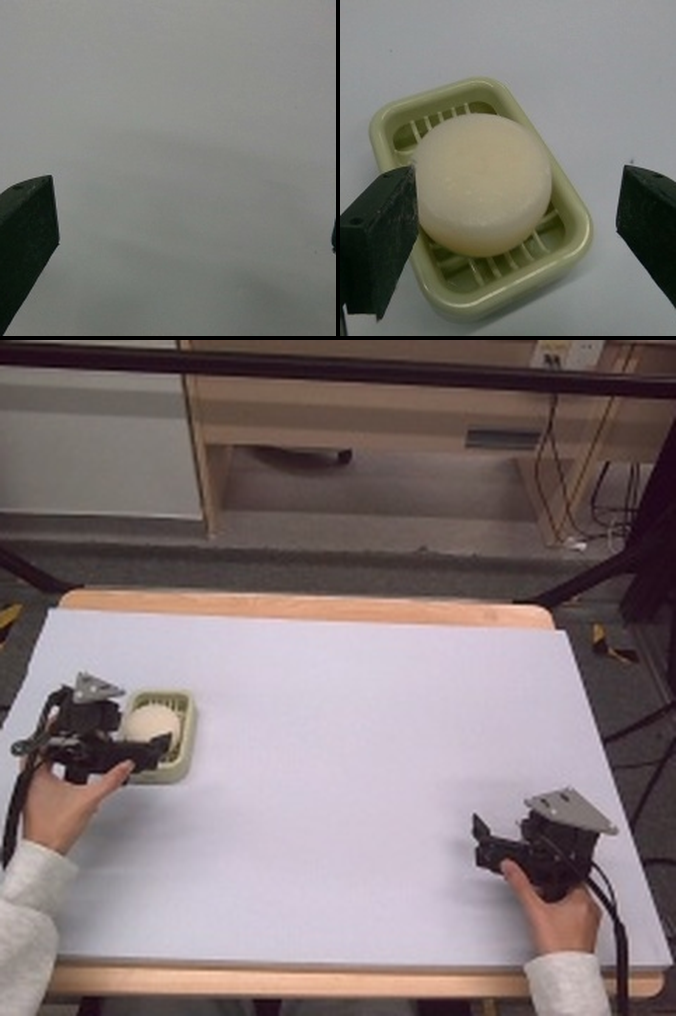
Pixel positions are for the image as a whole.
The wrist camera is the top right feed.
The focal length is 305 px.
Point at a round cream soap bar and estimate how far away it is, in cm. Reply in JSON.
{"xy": [483, 182], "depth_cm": 13.3}
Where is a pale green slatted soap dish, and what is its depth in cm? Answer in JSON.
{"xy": [567, 258], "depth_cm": 13.4}
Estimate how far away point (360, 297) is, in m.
0.069
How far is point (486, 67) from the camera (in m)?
0.236
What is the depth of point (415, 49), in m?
0.245
